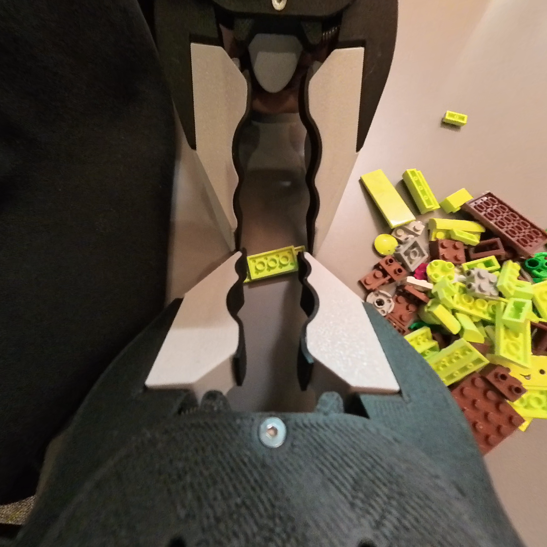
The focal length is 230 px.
When pixel column 442, row 292 and pixel column 20, row 353 are compared by distance to the camera, the closer is pixel column 20, row 353.
Out of pixel column 126, row 457 and pixel column 4, row 145, the one further from the camera is pixel column 4, row 145.
Seen from the camera, pixel column 237, row 391 lies at a depth of 136 millimetres.
Pixel column 261, row 301 has a depth from the camera of 150 millimetres.
The depth at pixel column 540, row 543 is 119 millimetres.
